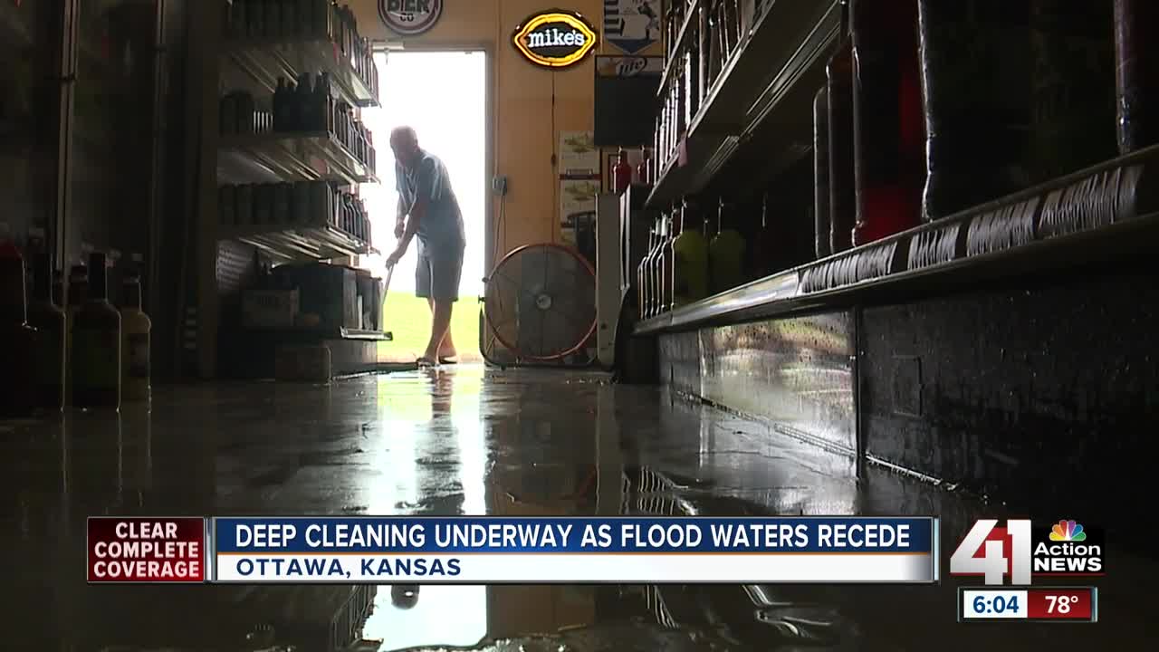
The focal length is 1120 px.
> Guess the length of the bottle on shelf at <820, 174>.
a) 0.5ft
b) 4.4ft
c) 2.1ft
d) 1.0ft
d)
